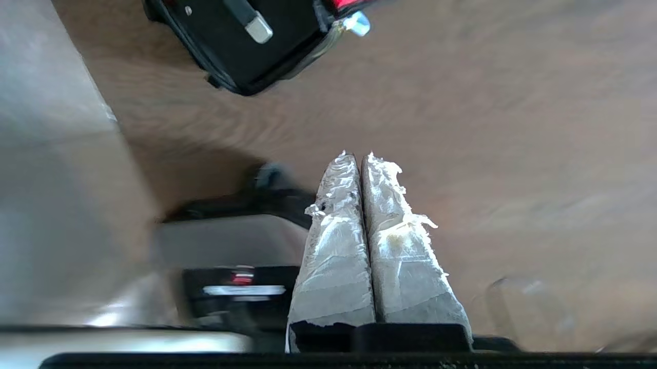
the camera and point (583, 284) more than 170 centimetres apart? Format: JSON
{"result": false}
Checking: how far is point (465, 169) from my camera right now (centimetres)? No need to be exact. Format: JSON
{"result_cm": 63}
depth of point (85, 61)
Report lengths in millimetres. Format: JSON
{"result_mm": 715}
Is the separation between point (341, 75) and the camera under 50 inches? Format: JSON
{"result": true}
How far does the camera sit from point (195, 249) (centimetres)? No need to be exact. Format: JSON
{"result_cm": 54}
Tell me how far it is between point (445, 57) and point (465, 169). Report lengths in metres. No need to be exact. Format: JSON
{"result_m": 0.21}
